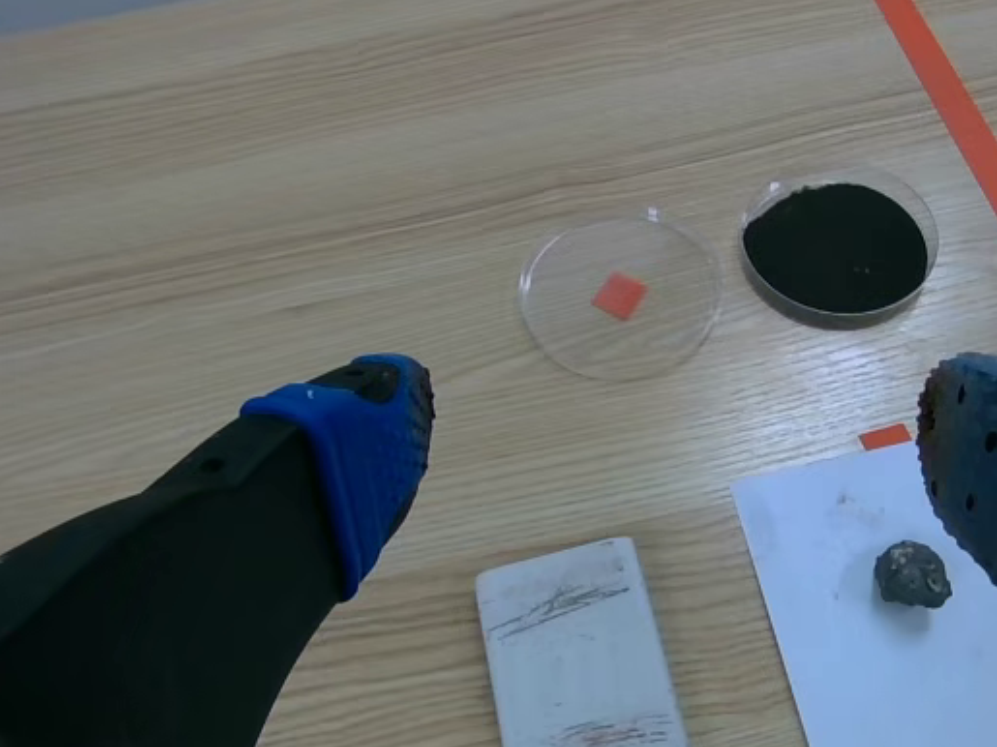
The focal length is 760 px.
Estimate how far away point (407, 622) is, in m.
0.29
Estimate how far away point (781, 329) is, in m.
0.34
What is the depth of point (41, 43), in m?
0.47
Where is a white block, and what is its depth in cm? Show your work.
Location: (581, 707)
Edge pixels: (497, 724), (670, 681)
Size in pixels = √((670 - 497)² + (724 - 681)²) = 178 px
Physical size ≈ 6.1 cm
Distance = focal length · physical size / size in pixels = 760 · 6.1 / 178 = 26.0 cm
